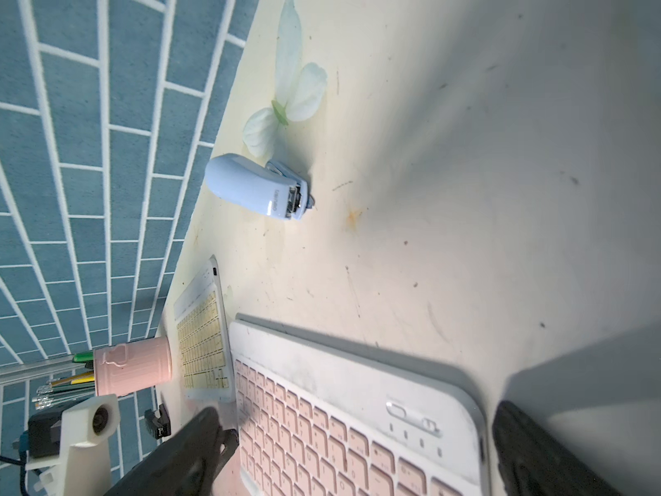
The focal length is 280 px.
Lining up the fingers on the light-blue stapler at (257,189) means moving them fifty-five millimetres left and forty-nine millimetres up.
Relative to my fingers, the yellow-keyed keypad at (205,339) is on my left.
The yellow-keyed keypad at (205,339) lies ahead of the gripper tips, along the gripper axis, by two hundred eighteen millimetres.
Along where the gripper points, the separation between its tips and the light-blue stapler at (257,189) is ninety-six millimetres.
